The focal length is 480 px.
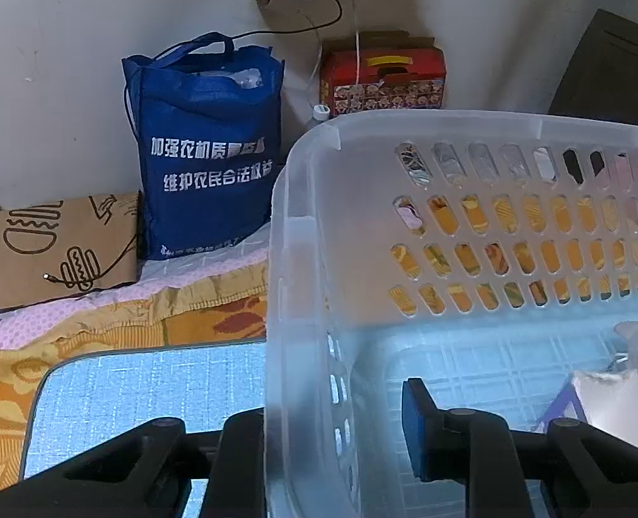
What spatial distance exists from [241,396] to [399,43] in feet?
2.776

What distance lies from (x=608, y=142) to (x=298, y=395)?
18.8cm

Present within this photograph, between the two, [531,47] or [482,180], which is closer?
[482,180]

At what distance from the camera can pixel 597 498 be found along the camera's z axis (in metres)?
0.058

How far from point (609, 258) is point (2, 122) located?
870mm

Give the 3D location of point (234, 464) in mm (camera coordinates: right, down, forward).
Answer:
(-15, 35, 76)

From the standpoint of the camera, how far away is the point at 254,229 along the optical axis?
0.826m

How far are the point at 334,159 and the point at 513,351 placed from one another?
0.482 feet

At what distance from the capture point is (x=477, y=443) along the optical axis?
0.261 feet

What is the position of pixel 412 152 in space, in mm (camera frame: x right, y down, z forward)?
(38, -44, 189)

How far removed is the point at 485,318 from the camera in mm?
248

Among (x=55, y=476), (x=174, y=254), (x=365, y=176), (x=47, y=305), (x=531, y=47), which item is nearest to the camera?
(x=55, y=476)

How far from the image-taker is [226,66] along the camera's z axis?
0.719 metres

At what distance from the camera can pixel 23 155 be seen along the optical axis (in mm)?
716

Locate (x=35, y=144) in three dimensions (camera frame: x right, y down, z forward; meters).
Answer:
(-0.507, -0.207, 0.716)

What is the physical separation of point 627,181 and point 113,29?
75.8cm

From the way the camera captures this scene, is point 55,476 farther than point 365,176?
No

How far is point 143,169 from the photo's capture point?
2.393 feet

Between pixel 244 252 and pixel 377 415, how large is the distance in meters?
0.576

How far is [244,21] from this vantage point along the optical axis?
744 millimetres

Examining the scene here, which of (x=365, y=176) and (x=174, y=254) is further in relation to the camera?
(x=174, y=254)

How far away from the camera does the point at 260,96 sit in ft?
2.289

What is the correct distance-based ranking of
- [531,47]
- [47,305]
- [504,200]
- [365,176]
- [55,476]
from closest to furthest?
[55,476], [365,176], [504,200], [47,305], [531,47]
